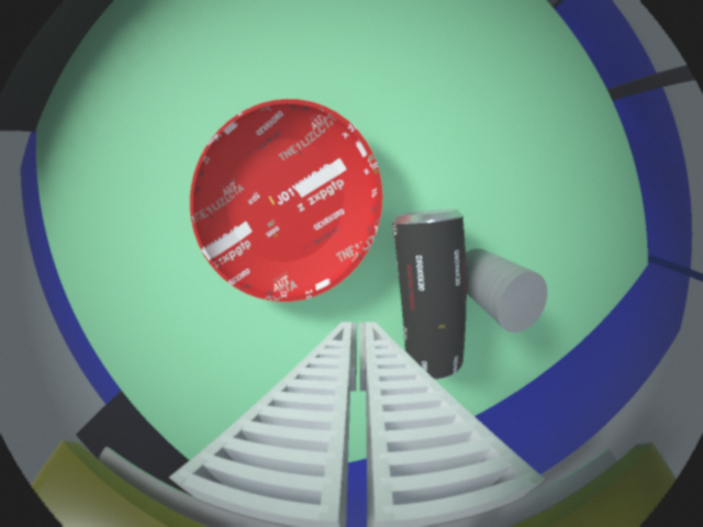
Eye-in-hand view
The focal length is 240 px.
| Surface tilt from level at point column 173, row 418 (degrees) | 0 deg |
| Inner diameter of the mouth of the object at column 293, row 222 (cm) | 15.7 cm |
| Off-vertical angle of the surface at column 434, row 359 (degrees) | 75 deg |
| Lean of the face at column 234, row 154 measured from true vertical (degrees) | 63 deg |
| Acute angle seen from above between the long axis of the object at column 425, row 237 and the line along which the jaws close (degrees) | 82 deg |
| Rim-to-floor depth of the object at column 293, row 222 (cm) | 1.9 cm |
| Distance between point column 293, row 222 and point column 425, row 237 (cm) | 10.9 cm |
